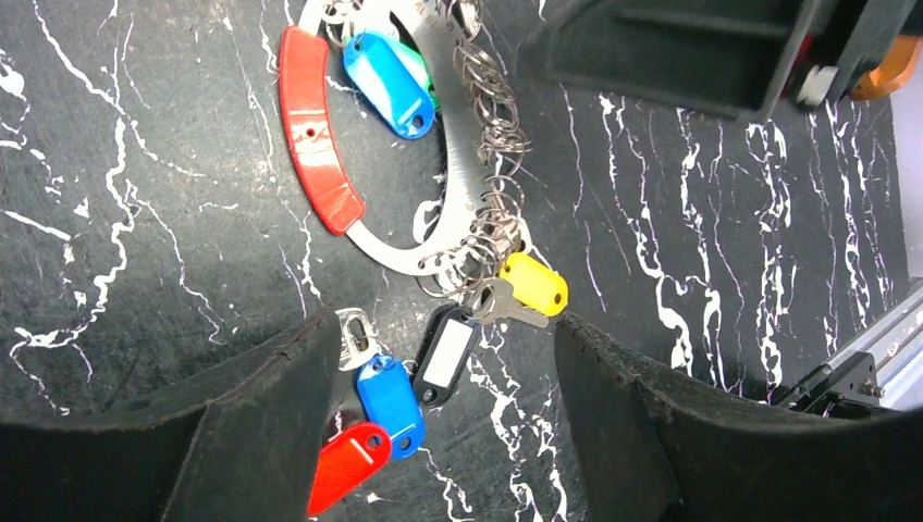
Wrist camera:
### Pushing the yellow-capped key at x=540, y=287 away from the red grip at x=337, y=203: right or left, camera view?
Right.

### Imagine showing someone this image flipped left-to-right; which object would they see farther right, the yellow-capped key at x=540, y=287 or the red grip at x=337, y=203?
The red grip.

